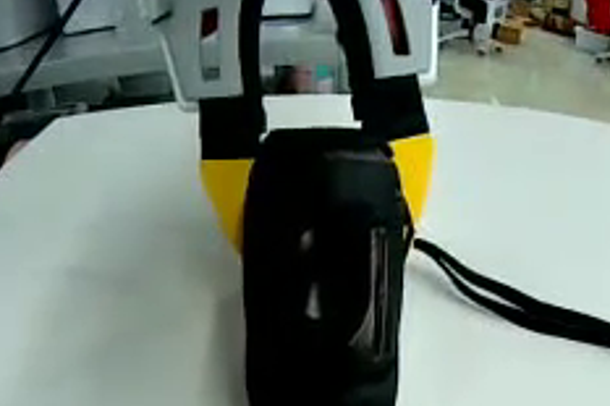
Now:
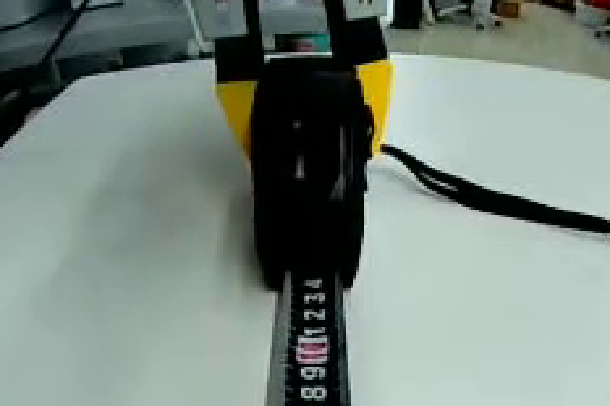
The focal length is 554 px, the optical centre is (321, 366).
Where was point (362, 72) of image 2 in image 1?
[398, 151]
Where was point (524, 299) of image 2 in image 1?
out of view
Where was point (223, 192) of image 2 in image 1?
[210, 290]
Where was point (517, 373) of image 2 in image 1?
out of view
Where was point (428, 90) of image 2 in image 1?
[451, 145]
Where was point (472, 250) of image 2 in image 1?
[523, 382]
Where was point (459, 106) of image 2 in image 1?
[489, 166]
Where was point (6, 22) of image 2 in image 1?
out of view
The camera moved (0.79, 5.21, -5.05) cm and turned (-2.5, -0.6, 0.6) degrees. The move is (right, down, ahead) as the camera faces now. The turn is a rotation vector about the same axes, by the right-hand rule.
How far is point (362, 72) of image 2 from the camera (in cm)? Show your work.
Match in image 1: (398, 151)
Lens distortion: too large to triangulate
Depth ≈ 23.4 cm
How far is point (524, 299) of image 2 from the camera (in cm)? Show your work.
Match in image 1: out of view, so can't triangulate
Depth ≈ 22.8 cm
